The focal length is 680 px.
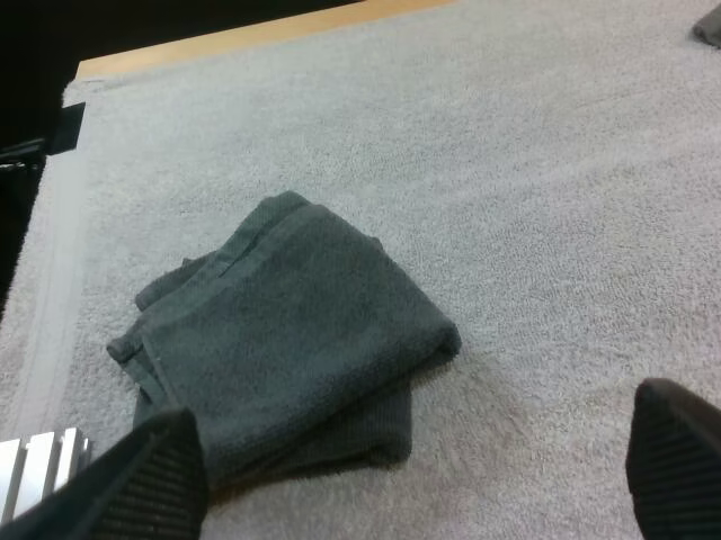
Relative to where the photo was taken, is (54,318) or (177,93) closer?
(54,318)

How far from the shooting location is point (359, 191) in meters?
0.48

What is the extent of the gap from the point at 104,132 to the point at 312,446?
396 millimetres

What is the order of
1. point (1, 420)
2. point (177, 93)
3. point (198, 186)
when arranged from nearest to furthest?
point (1, 420)
point (198, 186)
point (177, 93)

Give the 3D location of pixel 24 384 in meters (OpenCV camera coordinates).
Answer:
(-0.205, 0.060, 0.403)

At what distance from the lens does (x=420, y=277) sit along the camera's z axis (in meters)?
0.42

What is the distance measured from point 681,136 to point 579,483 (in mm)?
278

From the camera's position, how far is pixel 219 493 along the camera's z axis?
0.34 meters

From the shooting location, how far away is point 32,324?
0.44 meters

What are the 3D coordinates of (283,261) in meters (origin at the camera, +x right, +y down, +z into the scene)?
(-0.053, -0.012, 0.394)

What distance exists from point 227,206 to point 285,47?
0.23 m

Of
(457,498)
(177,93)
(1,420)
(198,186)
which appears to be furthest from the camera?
(177,93)

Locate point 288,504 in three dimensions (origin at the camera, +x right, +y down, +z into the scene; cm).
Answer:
(-4.1, 10.5, 32.5)

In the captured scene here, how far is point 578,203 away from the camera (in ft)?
1.46

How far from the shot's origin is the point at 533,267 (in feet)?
1.34

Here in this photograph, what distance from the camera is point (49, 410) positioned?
0.39m

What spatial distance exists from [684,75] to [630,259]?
0.681 ft

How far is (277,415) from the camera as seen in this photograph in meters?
0.33

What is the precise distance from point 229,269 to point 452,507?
0.19 m

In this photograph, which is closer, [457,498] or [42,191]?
[457,498]

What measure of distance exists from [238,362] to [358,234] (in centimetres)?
10.2

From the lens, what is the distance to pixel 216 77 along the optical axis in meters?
0.63

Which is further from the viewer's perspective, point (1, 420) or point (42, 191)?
point (42, 191)
